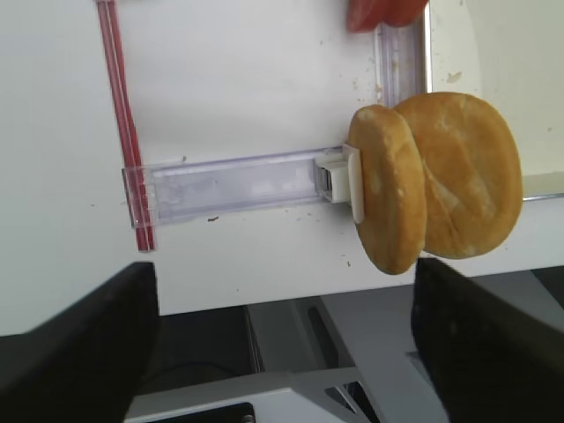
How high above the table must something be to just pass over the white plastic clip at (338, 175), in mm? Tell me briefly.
It reaches 55 mm.
